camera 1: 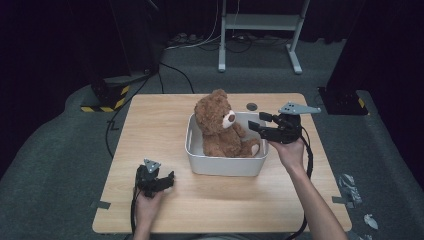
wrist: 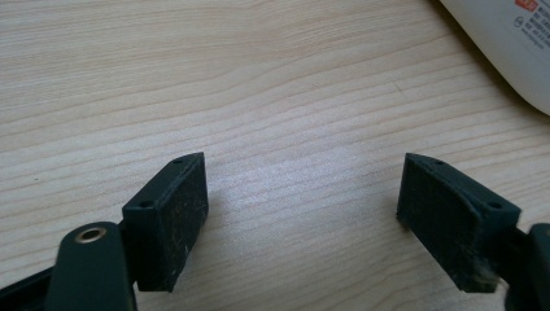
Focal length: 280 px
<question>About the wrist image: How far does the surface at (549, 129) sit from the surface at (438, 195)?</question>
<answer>Roughly 13.6 cm in a straight line.</answer>
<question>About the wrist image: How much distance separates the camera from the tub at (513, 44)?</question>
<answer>14.8 cm.</answer>
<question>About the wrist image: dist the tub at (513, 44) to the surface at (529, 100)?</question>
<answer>I'd say 3.2 cm.</answer>
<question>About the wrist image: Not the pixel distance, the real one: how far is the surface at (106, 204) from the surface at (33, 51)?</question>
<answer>approx 11.1 cm</answer>
